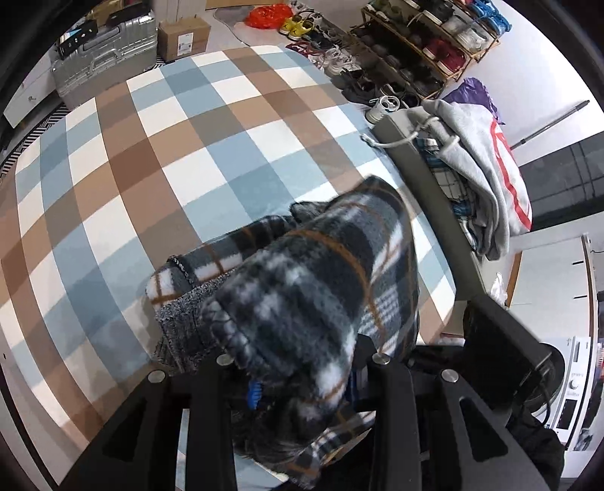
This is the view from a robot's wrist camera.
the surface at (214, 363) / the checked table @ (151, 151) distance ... 31.8 centimeters
